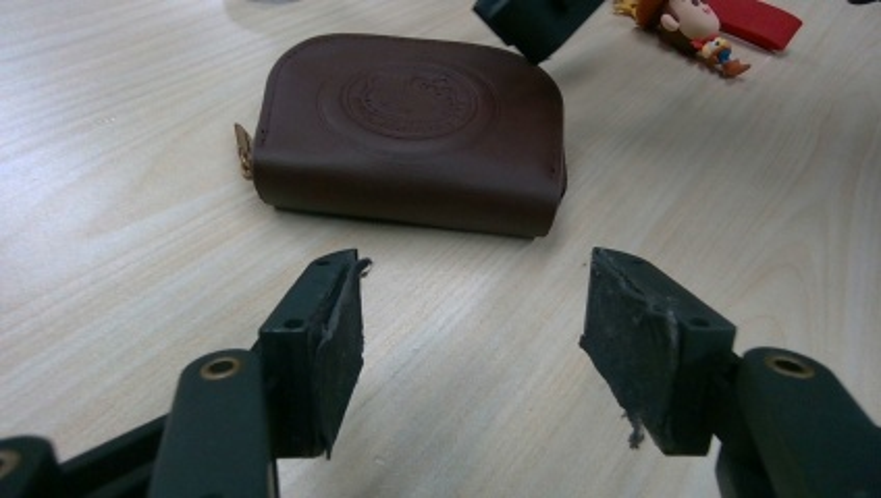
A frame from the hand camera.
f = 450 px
The width of the brown zippered pouch at (408, 135) is 10.2 centimeters.
The actual distance between the brown zippered pouch at (408, 135) and the red strap at (759, 23) is close to 26.3 centimeters.
From the lens, the red strap at (759, 23) is about 27.5 centimeters away.
